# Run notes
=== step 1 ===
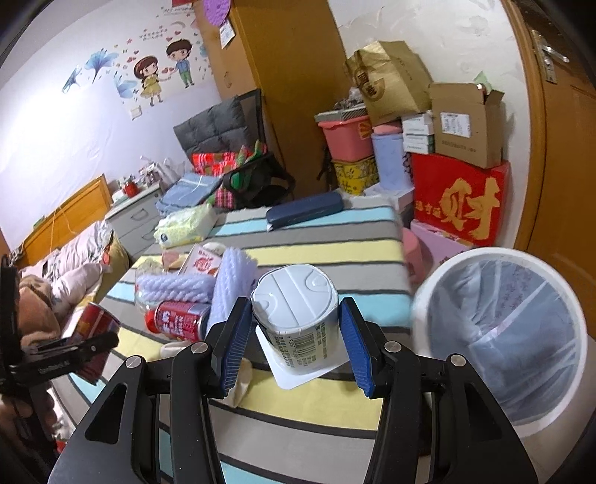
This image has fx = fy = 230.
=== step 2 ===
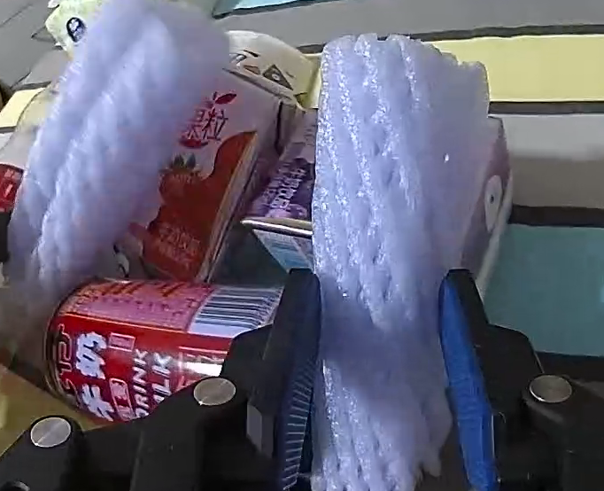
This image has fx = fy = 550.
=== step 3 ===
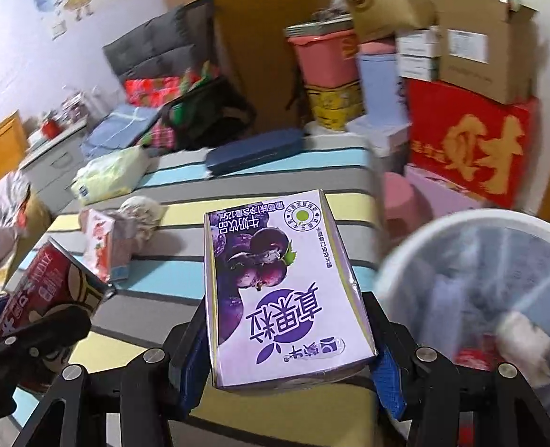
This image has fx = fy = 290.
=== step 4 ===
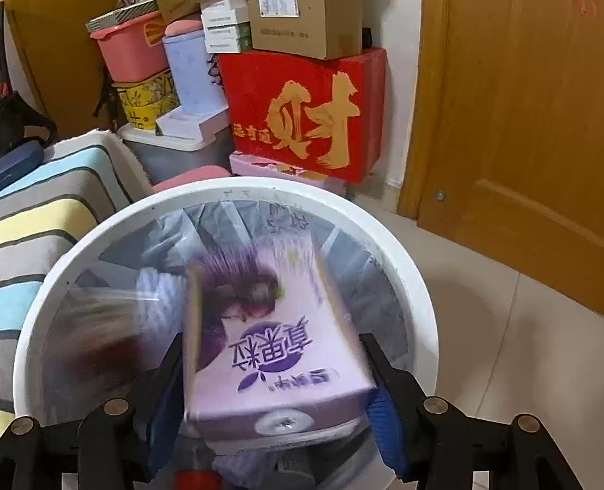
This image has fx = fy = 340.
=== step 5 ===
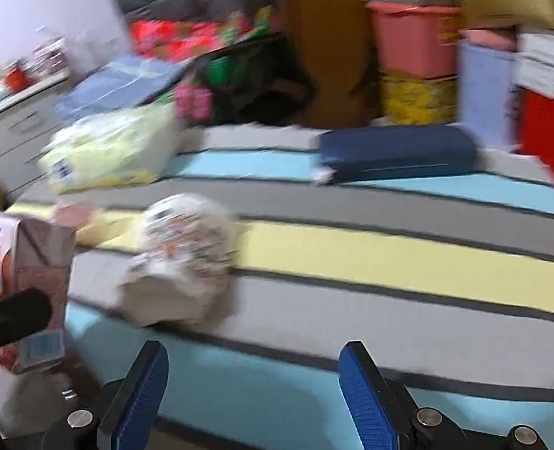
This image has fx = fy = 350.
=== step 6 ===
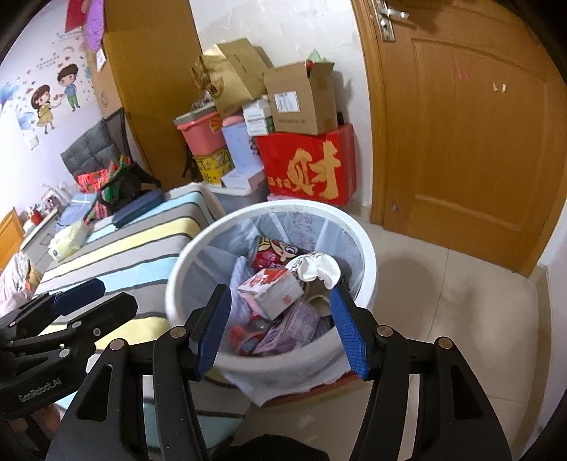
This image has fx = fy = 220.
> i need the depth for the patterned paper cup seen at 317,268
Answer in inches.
Close to 9.2in.
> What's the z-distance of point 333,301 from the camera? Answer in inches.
That's 4.4in.
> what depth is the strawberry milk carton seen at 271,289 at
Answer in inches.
Its depth is about 8.6in.
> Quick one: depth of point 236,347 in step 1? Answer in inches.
About 3.2in.
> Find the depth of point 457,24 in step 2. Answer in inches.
That's 9.3in.
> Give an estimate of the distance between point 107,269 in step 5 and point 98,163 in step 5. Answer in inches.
~5.0in
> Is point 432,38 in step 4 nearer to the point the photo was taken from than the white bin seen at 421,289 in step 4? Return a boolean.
False
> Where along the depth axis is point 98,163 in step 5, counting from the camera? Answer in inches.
Close to 11.8in.
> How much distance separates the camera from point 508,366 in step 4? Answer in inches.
I'd estimate 24.0in.
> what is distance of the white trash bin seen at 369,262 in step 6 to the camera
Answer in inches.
It's roughly 7.6in from the lens.
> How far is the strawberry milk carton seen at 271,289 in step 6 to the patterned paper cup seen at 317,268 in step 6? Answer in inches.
About 2.2in.
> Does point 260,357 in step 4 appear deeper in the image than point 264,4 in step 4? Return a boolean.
False
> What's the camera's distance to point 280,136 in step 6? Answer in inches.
It's about 31.3in away.
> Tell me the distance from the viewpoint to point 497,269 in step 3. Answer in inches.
I'd estimate 9.4in.
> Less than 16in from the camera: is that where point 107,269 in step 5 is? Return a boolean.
True
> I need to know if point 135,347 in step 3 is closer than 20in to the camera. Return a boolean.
True
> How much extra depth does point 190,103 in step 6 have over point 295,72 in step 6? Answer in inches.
That's about 16.8in.
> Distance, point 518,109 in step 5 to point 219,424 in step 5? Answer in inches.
Around 34.8in, point to point.
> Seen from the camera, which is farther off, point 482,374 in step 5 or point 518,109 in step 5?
Point 518,109 in step 5 is the farther one.
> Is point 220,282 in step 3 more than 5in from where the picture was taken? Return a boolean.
False
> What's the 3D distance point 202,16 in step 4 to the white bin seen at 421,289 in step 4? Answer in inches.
Roughly 31.7in in a straight line.
